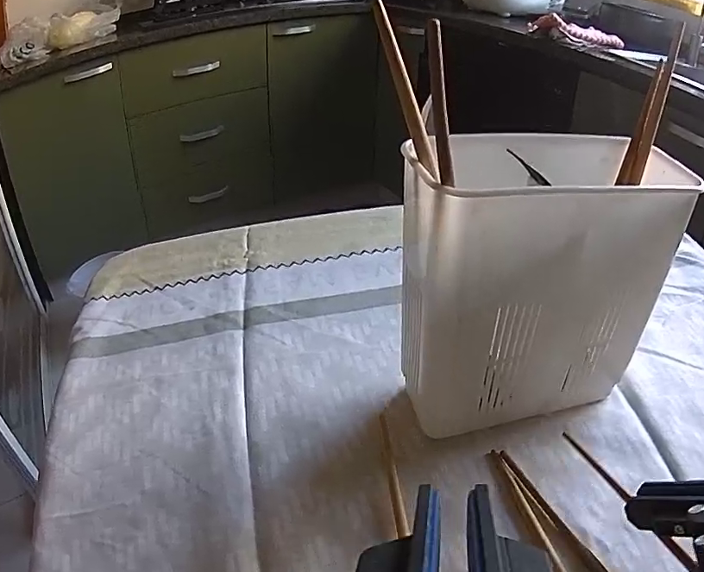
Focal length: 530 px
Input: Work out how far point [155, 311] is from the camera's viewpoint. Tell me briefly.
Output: The estimated depth of point [155, 311] from the camera is 0.41 m.
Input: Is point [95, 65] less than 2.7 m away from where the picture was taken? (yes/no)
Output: yes
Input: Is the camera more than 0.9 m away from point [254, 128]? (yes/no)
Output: yes
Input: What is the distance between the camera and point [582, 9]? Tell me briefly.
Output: Seen from the camera, point [582, 9] lies at a depth of 1.41 m.
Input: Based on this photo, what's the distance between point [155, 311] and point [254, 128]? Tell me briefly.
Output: Between point [155, 311] and point [254, 128], the distance is 1.44 m.
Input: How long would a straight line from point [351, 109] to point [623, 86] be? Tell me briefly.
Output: In the real scene, point [351, 109] and point [623, 86] are separated by 1.08 m, point to point.
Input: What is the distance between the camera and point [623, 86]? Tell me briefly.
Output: Point [623, 86] appears at a camera distance of 0.94 m.
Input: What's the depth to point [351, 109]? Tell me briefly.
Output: Looking through the camera, point [351, 109] is about 1.84 m away.
